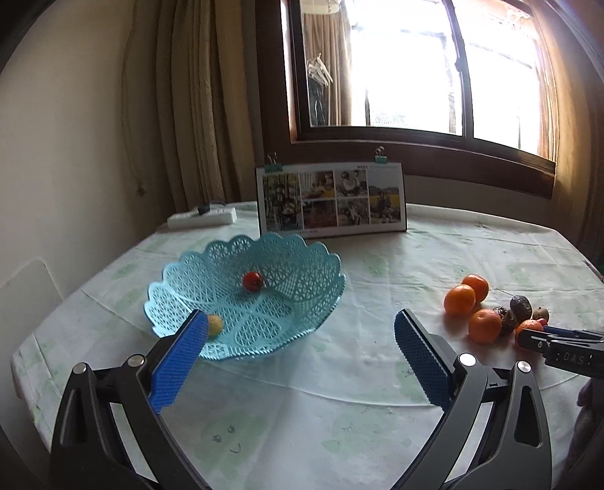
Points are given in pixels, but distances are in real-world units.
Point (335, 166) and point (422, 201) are 19.5 inches apart.
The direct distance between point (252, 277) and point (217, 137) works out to 25.9 inches.
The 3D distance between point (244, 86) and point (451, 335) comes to 36.2 inches.
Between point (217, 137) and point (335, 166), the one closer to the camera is point (335, 166).
